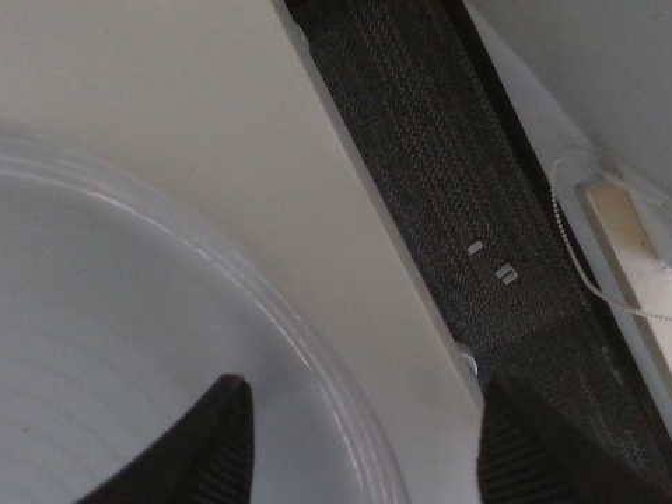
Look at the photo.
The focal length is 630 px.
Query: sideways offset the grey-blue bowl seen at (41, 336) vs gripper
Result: Left by 7.5 centimetres.
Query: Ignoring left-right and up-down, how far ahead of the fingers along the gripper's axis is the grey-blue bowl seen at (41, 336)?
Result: Roughly 3.1 centimetres.
